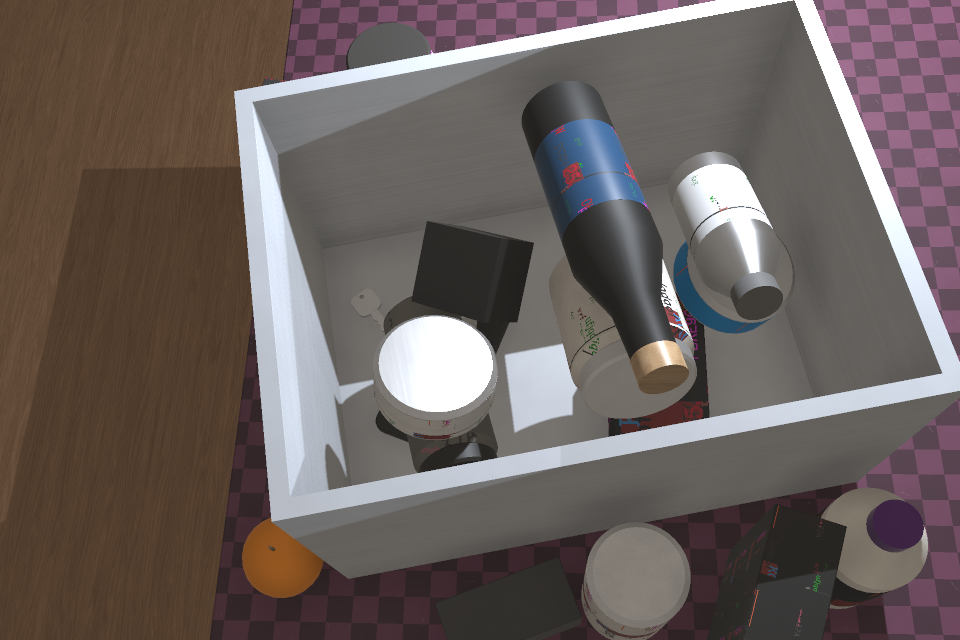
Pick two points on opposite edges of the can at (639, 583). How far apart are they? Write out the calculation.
True size: about 6.5 cm
Endpoints: (585, 572), (687, 593)
Apparent size = sqrt((687 - 585)^2 + (593 - 572)^2) = 104 px
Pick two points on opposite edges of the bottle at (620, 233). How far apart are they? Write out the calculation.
True size: about 5.8 cm
Endpoints: (565, 253), (654, 222)
Apparent size = sqrt((654 - 565)^2 + (253 - 222)^2) = 94 px
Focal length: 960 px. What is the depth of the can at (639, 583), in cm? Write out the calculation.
Depth = focal length * true size / apparent size = 960 * 6.5 / 104 = 60.0 cm
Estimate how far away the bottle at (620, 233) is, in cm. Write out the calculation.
Depth = focal length * true size / apparent size = 960 * 5.8 / 94 = 59.2 cm
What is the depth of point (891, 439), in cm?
62.4
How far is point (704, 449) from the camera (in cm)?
56.0
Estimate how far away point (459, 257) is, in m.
0.68
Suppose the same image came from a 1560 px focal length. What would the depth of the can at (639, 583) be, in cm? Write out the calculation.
Depth = focal length * true size / apparent size = 1560 * 6.5 / 104 = 97.5 cm
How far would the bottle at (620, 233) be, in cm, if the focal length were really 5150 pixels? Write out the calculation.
Depth = focal length * true size / apparent size = 5150 * 5.8 / 94 = 317.8 cm
